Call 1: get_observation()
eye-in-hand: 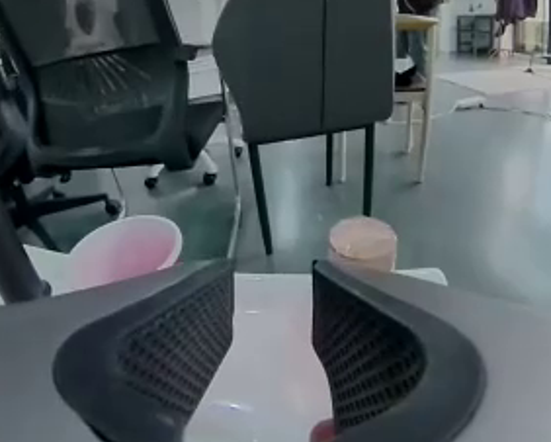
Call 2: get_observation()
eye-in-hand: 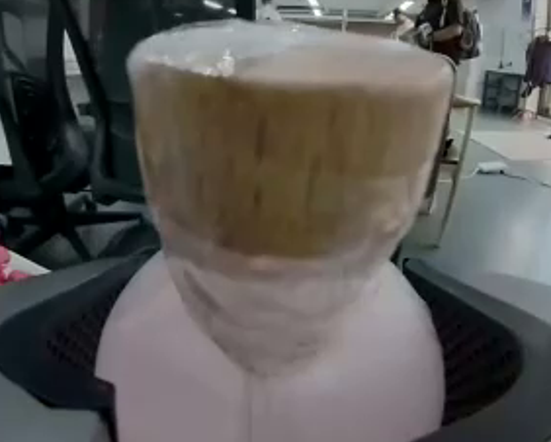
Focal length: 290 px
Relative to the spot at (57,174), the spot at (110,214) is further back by 18.0 in.
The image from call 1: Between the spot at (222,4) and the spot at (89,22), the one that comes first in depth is the spot at (89,22).
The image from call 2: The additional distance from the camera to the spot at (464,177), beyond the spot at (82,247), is 33.0 in.
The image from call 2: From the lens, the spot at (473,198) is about 63.0 in away.
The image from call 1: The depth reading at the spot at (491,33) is 124.7 in.
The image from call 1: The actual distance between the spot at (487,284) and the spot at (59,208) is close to 58.7 in.
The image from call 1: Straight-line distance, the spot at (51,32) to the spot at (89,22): 4.2 in.
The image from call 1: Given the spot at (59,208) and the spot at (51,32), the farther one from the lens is the spot at (59,208).
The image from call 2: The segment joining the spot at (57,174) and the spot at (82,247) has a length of 13.3 in.
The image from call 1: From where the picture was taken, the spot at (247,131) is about 25.5 in away.
